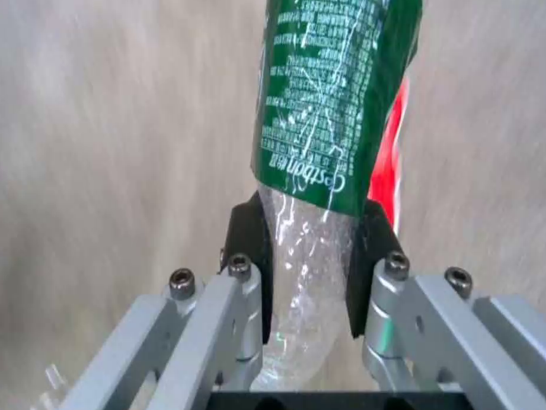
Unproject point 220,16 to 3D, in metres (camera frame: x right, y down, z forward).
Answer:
(-0.082, -0.222, 0.449)

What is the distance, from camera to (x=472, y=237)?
352mm

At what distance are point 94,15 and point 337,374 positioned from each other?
53.5 cm

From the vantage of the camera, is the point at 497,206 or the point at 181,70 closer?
the point at 497,206

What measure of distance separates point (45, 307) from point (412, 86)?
20.87 inches

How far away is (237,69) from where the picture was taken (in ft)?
1.392

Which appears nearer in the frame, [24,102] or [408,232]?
[408,232]

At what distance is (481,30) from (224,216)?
424 millimetres

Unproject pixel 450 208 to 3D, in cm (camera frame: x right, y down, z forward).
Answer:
(22.5, 0.3, 36.1)

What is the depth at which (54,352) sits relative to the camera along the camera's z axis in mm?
344

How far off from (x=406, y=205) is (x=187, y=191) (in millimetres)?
286

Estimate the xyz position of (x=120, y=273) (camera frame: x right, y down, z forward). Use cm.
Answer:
(-19.2, 6.5, 36.2)

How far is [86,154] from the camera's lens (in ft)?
1.324

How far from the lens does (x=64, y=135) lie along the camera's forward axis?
41.3 centimetres

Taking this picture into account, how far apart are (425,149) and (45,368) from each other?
515mm

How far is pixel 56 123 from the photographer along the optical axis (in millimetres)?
418

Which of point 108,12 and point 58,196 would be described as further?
point 108,12

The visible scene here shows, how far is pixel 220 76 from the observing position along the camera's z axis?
16.65 inches

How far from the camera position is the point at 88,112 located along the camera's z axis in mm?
420

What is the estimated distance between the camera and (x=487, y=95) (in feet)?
1.299

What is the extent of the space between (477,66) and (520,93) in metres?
0.060
